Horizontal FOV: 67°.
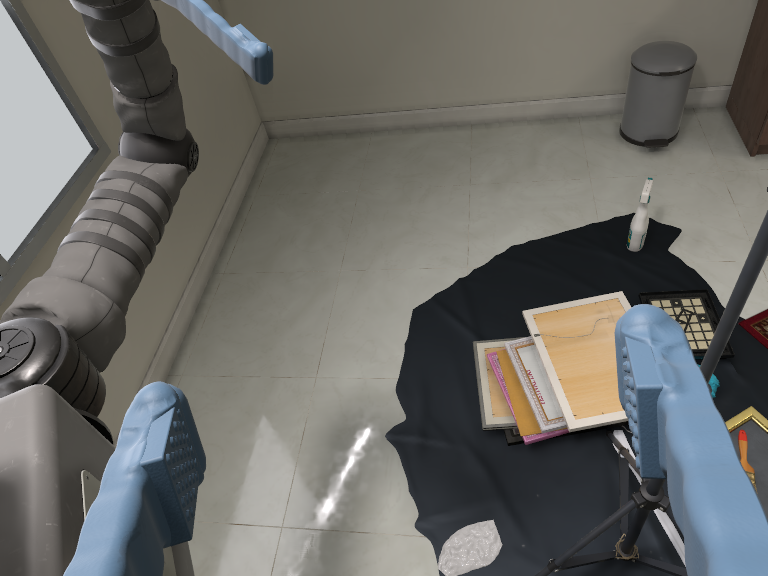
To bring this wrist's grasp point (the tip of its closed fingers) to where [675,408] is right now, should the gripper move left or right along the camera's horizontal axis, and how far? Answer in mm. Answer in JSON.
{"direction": "right", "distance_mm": 57}

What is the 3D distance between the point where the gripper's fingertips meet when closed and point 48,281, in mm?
544

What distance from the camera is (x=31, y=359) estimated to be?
522 mm

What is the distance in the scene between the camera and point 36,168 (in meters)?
1.54

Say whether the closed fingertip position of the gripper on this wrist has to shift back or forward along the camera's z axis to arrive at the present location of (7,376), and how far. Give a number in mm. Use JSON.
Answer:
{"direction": "forward", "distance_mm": 337}

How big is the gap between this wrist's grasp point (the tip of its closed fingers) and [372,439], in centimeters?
170.7

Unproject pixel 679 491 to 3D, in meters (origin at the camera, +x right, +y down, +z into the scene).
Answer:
(0.057, 0.039, 0.111)

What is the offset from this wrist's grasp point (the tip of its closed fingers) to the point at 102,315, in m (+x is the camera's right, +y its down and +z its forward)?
(-0.297, -0.002, 0.426)

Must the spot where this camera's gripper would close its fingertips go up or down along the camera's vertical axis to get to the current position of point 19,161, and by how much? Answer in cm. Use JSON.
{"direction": "up", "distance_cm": 35.6}

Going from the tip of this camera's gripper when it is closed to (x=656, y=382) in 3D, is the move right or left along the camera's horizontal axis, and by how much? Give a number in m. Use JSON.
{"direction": "right", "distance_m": 0.056}

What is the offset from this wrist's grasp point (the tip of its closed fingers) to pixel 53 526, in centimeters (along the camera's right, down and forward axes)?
(-22.2, 12.5, 20.5)

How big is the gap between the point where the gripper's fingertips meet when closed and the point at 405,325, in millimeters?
1937

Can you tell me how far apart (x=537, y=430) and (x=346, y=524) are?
61.4 cm

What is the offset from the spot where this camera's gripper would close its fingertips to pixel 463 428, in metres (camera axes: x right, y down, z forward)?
(0.242, 0.406, 1.621)

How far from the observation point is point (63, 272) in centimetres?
61.2

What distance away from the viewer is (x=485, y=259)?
2.27 m

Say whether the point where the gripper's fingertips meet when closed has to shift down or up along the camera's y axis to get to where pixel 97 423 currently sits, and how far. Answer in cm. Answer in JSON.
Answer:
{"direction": "down", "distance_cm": 9.2}

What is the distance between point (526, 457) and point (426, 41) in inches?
74.06

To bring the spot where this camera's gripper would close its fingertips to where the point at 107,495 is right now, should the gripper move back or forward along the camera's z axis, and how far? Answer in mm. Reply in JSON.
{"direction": "back", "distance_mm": 44}

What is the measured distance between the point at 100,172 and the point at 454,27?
162.9 centimetres
